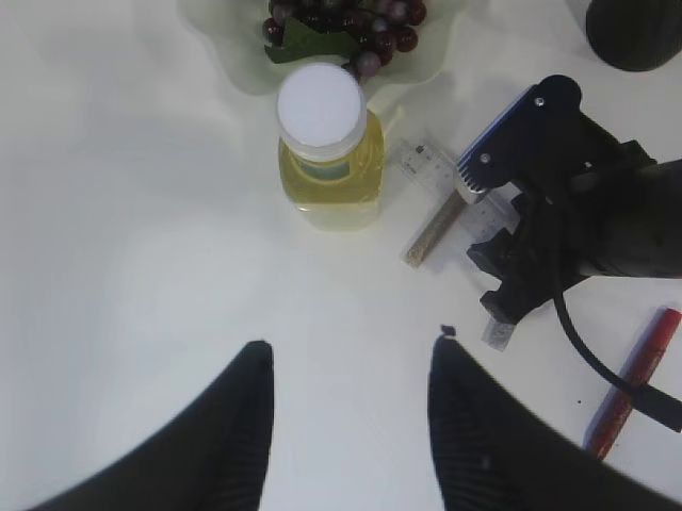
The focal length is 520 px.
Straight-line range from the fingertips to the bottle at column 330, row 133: 0.13 meters.
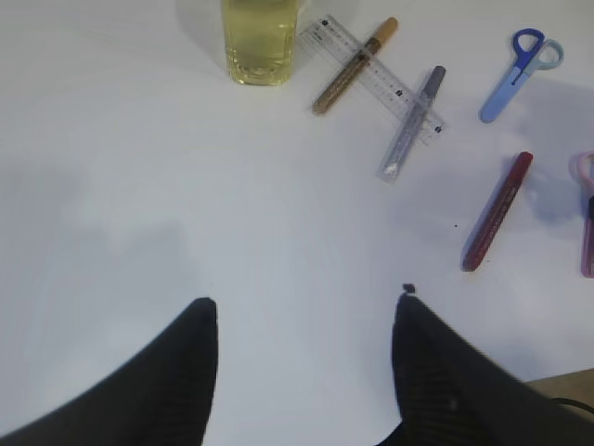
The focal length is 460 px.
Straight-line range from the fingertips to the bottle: 0.29 meters.
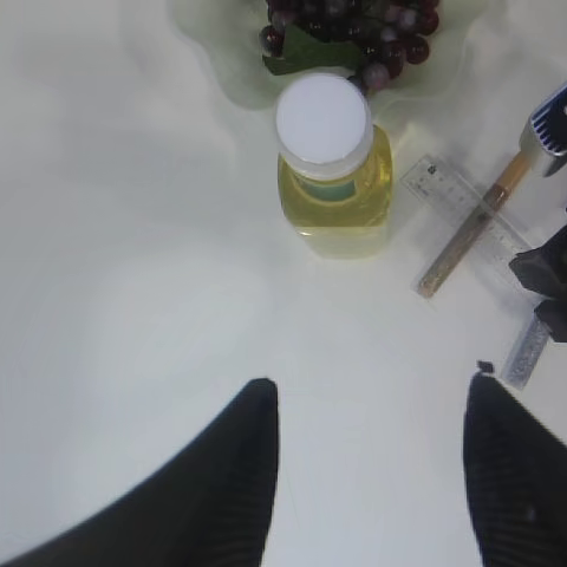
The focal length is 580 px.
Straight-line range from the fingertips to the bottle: 0.13 meters.
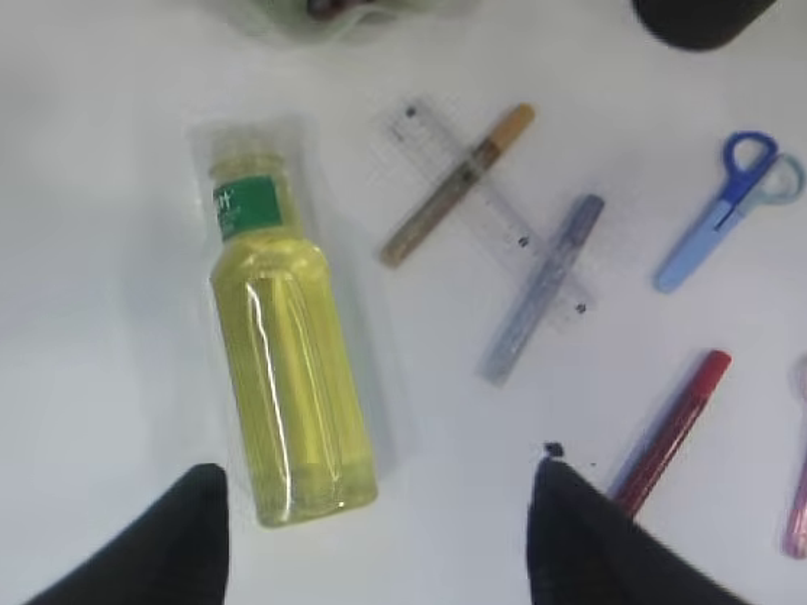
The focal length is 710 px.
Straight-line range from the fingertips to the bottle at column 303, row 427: 0.22 meters.
